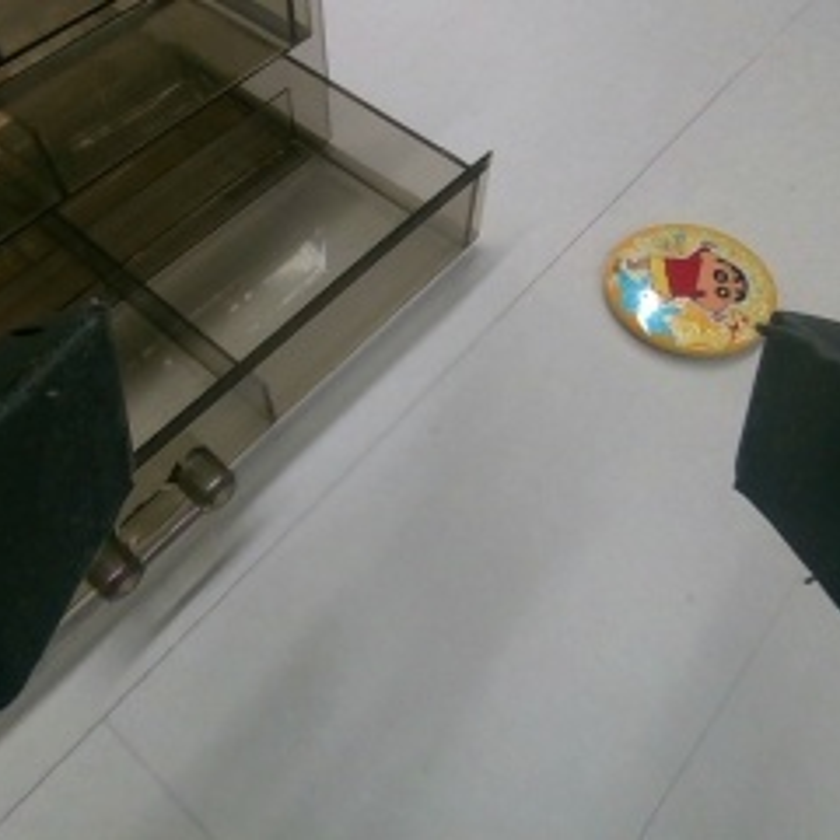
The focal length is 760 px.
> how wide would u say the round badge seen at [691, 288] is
4.3cm
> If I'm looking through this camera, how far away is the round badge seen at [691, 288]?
19.6cm
